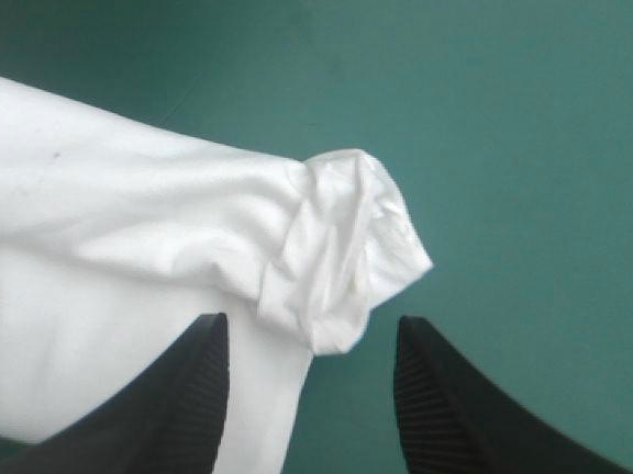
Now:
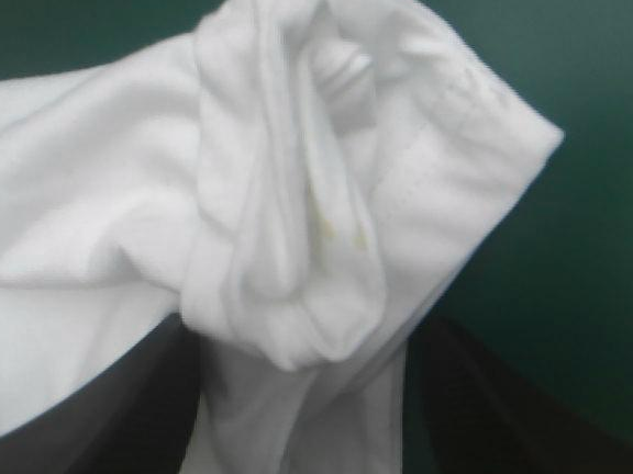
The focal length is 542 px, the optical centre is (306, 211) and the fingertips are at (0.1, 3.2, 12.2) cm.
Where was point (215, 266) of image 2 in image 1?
[280, 291]
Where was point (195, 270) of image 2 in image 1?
[267, 290]
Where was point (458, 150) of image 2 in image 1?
[385, 257]
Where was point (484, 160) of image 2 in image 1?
[397, 266]
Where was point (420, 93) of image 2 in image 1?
[377, 226]
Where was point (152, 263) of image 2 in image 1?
[237, 279]
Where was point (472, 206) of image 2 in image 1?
[384, 286]
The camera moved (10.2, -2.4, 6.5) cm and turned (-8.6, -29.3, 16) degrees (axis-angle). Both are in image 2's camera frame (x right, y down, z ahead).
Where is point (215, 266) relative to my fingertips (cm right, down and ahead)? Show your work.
In image 1: (280, 291)
Lens distortion: small
Corrected for the turn = (280, 291) rotated by (8.6, 29.3, -16) degrees = (587, 175)
Parallax in x = 587 − 215 = 372 px
Pixels from centre = 587 − 306 = 281 px
Depth = (focal length × move right − pixels from centre × move ahead) ÷ parallax = (542 × 10.2 − 281 × 6.5) ÷ 372 = (5528.4 − 1826.5) ÷ 372 = 3701.9 ÷ 372 = 10.0 cm
Right of the camera = (x − centre x) × depth ÷ focal length = (215 − 306) × 10.0 ÷ 542 = -1.7 cm
Down from the camera = (y − centre y) × depth ÷ focal length = (266 − 211) × 10.0 ÷ 542 = 1.0 cm
From the fingertips = (right, down, depth) − fingertips = (-1.7, 1.0, 10.0) − (0.1, 3.2, 12.2) = (-1.8, -2.2, -2.2) cm
Between the fingers? no
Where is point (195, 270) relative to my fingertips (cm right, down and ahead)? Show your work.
In image 1: (267, 290)
Lens distortion: small
Corrected for the turn = (267, 290) rotated by (8.6, 29.3, -16) degrees = (571, 178)
Parallax in x = 571 − 195 = 376 px
Pixels from centre = 571 − 306 = 265 px
Depth = (focal length × move right − pixels from centre × move ahead) ÷ parallax = (542 × 10.2 − 265 × 6.5) ÷ 376 = (5528.4 − 1722.5) ÷ 376 = 3805.9 ÷ 376 = 10.1 cm
Right of the camera = (x − centre x) × depth ÷ focal length = (195 − 306) × 10.1 ÷ 542 = -2.1 cm
Down from the camera = (y − centre y) × depth ÷ focal length = (270 − 211) × 10.1 ÷ 542 = 1.1 cm
From the fingertips = (right, down, depth) − fingertips = (-2.1, 1.1, 10.1) − (0.1, 3.2, 12.2) = (-2.2, -2.1, -2.1) cm
Between the fingers? no
